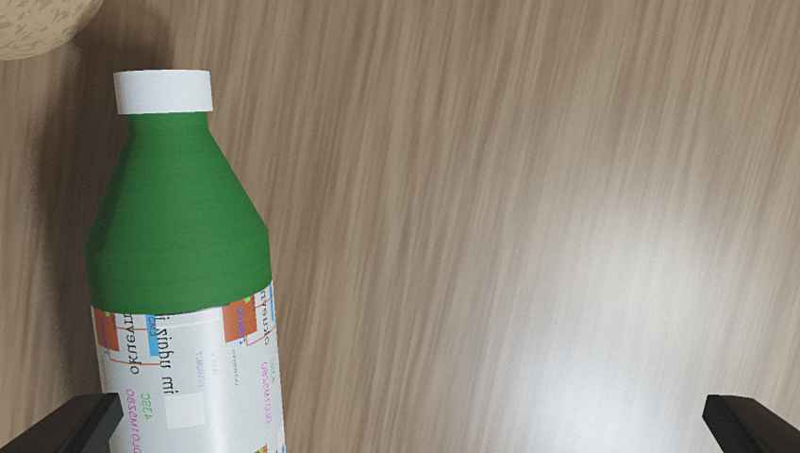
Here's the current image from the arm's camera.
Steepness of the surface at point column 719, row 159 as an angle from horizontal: 0 degrees
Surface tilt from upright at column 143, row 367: 72 degrees
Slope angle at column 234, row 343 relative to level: 38 degrees
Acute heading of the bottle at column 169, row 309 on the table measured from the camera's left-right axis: 88 degrees
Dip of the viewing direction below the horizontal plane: 76 degrees
